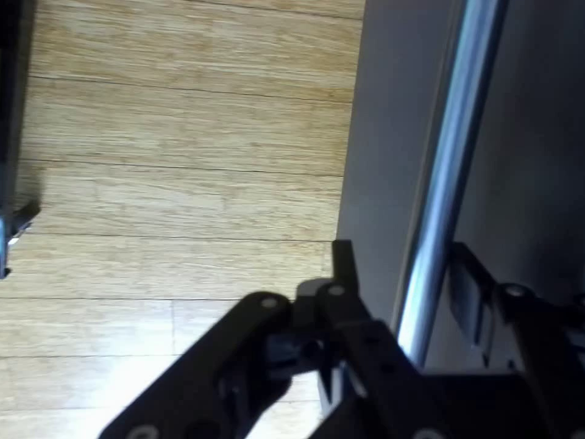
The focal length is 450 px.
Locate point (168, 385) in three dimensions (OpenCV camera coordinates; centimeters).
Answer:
(-2.5, 3.3, 9.1)

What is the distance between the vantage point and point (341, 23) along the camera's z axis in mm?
746

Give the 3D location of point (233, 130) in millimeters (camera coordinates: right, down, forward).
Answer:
(-104, -157, 794)

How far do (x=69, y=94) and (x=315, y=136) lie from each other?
41.3 cm

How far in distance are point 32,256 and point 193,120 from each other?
389 millimetres

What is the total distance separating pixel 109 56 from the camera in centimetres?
72.9

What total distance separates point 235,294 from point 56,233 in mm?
346

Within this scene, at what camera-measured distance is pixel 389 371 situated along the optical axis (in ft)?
0.285

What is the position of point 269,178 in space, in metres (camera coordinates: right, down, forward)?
(-0.043, -0.077, 0.835)

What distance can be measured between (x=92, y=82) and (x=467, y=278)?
75.0cm

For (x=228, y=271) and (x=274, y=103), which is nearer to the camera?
(x=274, y=103)

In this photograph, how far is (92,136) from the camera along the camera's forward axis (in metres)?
0.773

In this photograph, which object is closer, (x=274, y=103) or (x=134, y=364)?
(x=274, y=103)

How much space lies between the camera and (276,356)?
117 mm

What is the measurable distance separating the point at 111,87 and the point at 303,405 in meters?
0.787

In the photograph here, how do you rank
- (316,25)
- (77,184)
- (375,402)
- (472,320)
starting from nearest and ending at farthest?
(375,402)
(472,320)
(316,25)
(77,184)

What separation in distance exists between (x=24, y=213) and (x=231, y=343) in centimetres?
78.6

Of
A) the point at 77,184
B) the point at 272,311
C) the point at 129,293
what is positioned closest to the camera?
the point at 272,311

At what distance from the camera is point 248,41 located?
742 mm

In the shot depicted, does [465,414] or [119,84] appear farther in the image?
[119,84]

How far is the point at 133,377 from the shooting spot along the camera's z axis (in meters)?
0.967

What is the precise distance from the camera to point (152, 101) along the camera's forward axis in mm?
762

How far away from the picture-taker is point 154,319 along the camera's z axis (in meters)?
0.919
